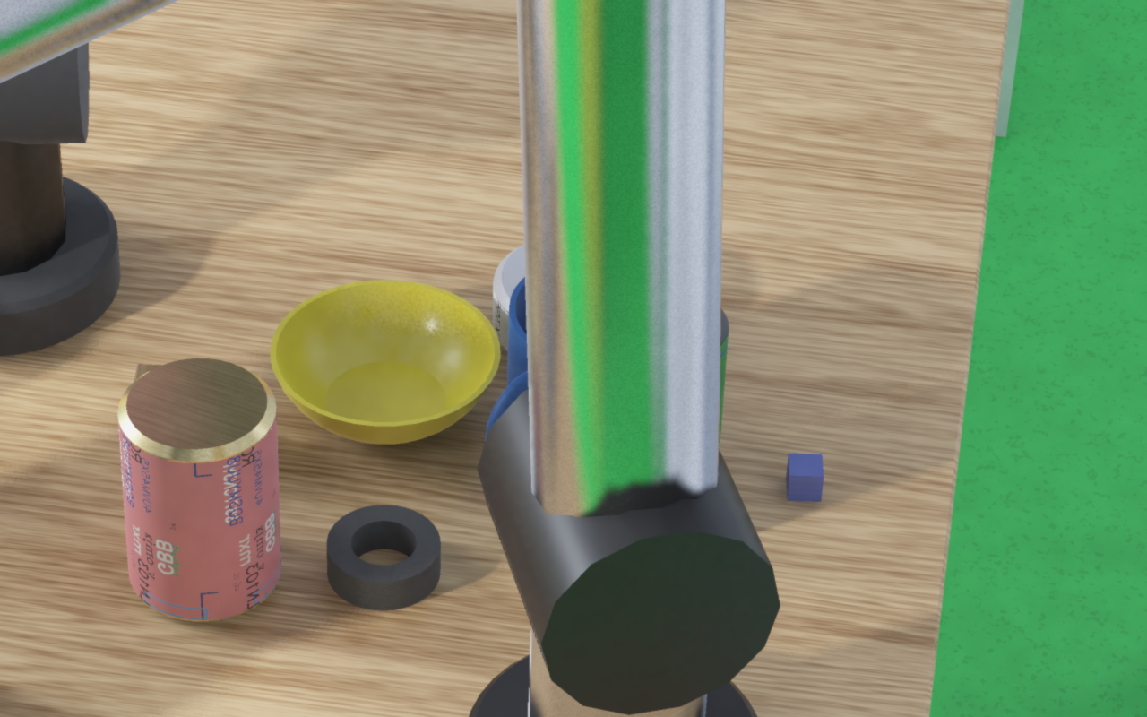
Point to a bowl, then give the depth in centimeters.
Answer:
(384,359), 183.7 centimeters

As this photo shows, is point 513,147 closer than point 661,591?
No

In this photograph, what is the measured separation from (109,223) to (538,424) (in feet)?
1.613

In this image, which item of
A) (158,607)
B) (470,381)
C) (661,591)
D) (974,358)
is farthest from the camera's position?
(974,358)

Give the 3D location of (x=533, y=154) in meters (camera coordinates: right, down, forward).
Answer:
(-0.015, -0.079, 1.354)

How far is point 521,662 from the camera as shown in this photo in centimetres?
162.3

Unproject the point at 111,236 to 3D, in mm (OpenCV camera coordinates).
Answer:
(-245, -65, 1863)

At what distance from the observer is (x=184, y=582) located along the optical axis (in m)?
1.666

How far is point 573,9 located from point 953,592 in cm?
164.1

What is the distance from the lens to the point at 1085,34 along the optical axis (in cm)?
350.2

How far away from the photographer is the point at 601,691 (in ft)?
4.872

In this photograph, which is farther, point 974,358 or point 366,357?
point 974,358

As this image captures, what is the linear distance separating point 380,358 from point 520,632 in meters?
0.212

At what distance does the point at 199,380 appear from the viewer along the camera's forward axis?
1656mm

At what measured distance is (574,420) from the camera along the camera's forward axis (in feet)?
4.666

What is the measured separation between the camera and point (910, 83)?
6.737 feet

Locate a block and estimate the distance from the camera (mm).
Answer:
(805,477), 1758 mm

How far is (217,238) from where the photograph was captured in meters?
1.920

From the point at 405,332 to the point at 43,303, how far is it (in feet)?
0.618
